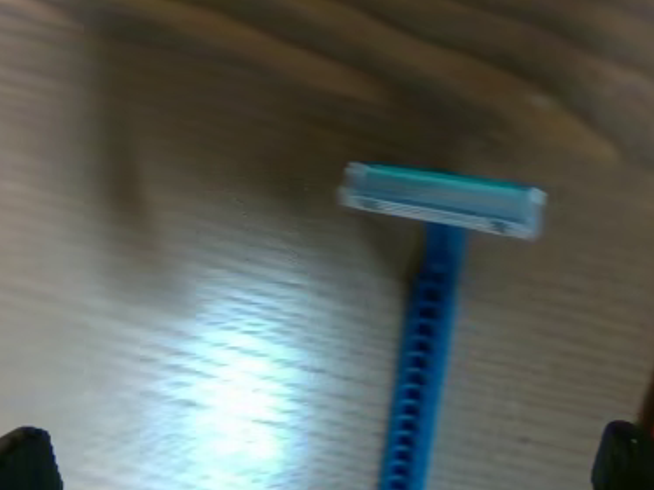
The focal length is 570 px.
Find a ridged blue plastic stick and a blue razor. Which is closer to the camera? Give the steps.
Ridged blue plastic stick: at (425, 336), depth ~ 15.2 cm
Blue razor: at (457, 202), depth ~ 12.5 cm
Depths: 12.5 < 15.2
Closer to the camera: blue razor
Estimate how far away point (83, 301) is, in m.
0.150
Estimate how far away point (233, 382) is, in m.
0.155
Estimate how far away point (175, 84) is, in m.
0.139
